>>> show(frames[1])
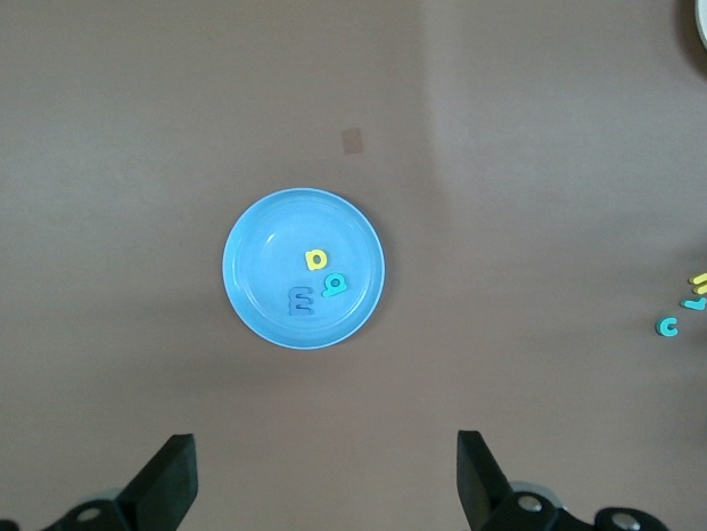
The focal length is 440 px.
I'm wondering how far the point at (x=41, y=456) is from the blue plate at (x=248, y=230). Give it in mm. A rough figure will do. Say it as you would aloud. four hundred thirty-six millimetres
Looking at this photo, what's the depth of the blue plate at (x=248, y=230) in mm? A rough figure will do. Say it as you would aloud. five hundred forty-three millimetres
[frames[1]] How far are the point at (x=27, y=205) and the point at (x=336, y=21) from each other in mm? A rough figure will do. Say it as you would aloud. four hundred fifty-two millimetres
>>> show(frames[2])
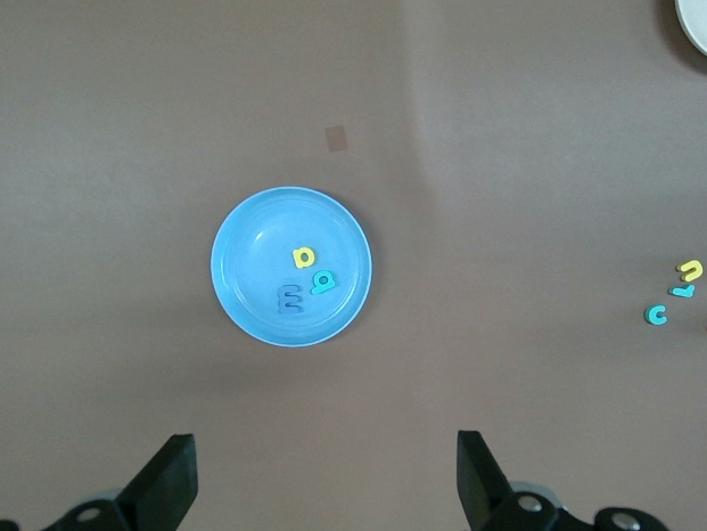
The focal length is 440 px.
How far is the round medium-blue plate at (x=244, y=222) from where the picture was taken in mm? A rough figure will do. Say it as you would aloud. five hundred forty-seven millimetres
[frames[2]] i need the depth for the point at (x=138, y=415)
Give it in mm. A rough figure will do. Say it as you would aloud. five hundred ninety-seven millimetres
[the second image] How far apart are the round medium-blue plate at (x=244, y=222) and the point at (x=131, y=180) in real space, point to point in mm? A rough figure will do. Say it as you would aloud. one hundred fifty-seven millimetres
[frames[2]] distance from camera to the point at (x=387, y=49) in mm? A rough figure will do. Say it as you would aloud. five hundred thirty-one millimetres
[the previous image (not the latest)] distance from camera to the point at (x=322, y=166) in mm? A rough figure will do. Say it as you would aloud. five hundred forty-eight millimetres
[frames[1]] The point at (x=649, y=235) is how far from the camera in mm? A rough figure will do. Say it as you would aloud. five hundred forty-six millimetres
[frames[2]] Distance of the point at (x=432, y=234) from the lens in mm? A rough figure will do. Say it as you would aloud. five hundred fifty-six millimetres
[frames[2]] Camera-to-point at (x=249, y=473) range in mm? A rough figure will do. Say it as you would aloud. six hundred two millimetres
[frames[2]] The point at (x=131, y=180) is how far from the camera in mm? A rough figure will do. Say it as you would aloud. five hundred fifty-nine millimetres
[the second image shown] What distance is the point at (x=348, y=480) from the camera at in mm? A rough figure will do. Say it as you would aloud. five hundred ninety-nine millimetres
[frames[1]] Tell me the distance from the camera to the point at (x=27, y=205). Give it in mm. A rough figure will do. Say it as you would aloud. five hundred sixty-four millimetres
